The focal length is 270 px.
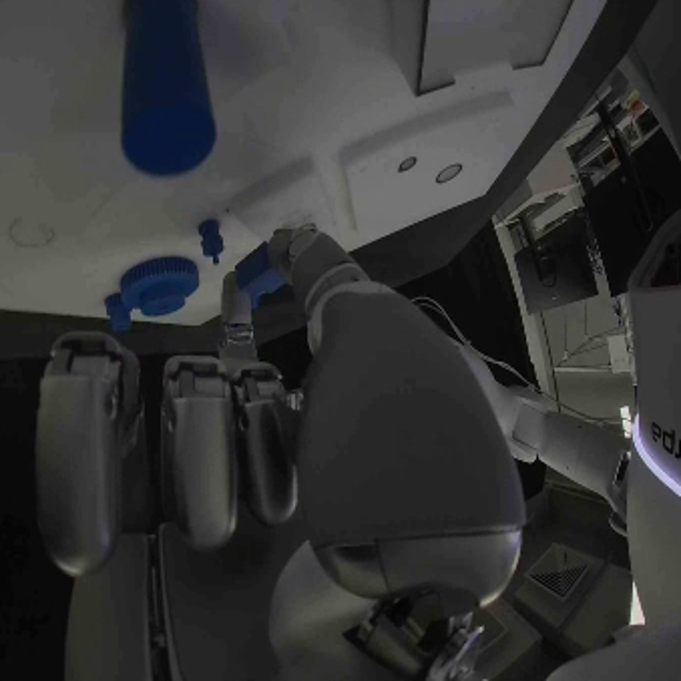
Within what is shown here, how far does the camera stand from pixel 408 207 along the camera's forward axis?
0.234 m

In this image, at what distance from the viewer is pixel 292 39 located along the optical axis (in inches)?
2.67

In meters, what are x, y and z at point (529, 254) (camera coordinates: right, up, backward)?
(1.235, 0.428, -1.505)

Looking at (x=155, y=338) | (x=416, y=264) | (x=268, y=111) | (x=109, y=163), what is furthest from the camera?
(x=416, y=264)

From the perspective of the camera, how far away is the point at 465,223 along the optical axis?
0.380 metres

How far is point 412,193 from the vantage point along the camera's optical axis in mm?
206

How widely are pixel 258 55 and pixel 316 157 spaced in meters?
0.077

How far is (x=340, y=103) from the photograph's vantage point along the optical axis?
10.5 cm

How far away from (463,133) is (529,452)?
506 millimetres

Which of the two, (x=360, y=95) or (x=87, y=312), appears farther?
(x=87, y=312)

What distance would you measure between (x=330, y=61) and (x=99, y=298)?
0.203m

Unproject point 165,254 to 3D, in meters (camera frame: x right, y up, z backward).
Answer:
(-0.115, 0.047, -0.151)

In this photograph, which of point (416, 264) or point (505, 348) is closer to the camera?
point (416, 264)

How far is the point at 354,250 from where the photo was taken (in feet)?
1.009

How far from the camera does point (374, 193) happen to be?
18.2cm

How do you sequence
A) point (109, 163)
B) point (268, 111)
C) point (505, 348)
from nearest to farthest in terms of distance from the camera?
point (109, 163), point (268, 111), point (505, 348)

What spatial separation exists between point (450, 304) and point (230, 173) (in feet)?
4.920

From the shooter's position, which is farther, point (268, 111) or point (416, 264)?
point (416, 264)

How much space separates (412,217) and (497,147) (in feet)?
0.351

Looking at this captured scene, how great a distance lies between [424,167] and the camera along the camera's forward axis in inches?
6.60

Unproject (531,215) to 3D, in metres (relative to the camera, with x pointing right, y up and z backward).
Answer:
(1.220, 0.603, -1.422)

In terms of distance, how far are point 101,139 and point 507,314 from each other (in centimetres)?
166.0

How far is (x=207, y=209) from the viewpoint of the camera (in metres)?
0.133
